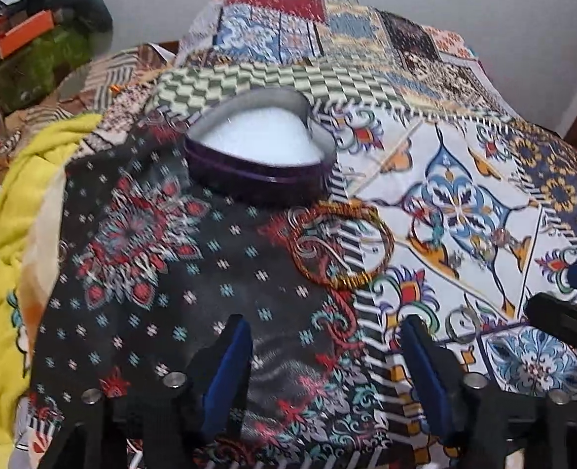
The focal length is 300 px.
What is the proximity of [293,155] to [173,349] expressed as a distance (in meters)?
0.136

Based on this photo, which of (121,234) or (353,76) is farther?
(353,76)

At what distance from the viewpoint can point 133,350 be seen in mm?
133

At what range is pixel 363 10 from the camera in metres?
0.609

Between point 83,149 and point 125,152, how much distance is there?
66mm

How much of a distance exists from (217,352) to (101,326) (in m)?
0.099

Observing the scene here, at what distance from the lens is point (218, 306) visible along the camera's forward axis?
5.54 inches

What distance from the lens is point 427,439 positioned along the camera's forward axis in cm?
10.0

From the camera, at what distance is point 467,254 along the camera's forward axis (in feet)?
0.591

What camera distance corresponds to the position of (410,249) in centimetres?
17.7

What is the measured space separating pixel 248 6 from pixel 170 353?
2.200 ft

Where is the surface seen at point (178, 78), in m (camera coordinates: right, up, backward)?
(-0.119, 0.161, -0.273)

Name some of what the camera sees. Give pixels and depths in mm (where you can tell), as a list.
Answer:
- bangle (342,245)
- heart-shaped box (258,149): 191 mm

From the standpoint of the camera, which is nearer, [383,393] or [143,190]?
[383,393]

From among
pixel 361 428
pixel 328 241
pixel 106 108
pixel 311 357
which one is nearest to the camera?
pixel 361 428

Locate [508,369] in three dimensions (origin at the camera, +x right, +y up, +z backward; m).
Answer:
(0.122, -0.077, -0.125)

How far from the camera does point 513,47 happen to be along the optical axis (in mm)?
1133

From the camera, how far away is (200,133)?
7.40 inches
